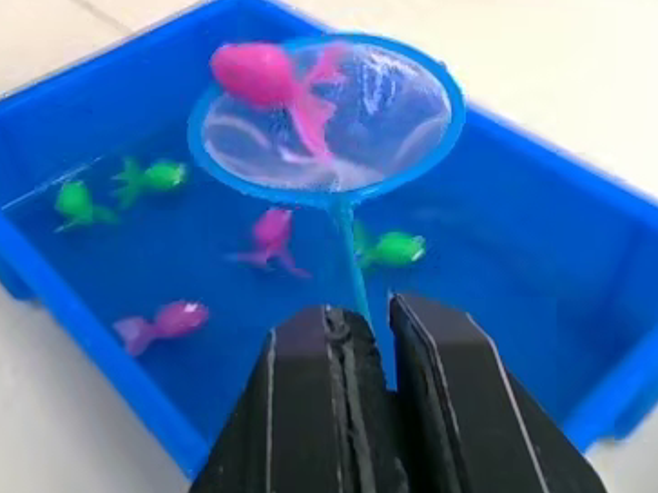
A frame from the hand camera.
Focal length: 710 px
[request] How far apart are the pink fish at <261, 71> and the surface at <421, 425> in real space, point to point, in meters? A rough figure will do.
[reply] ~0.16 meters
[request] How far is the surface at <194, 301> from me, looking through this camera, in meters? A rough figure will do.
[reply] Looks like 0.31 meters.
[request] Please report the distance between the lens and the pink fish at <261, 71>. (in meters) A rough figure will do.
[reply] The camera is 0.21 meters from the pink fish at <261, 71>.
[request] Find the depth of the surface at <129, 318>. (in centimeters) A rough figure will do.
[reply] Somewhere near 31 centimeters.
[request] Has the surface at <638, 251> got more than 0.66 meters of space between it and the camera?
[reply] No
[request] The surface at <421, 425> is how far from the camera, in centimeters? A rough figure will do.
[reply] 7 centimeters.
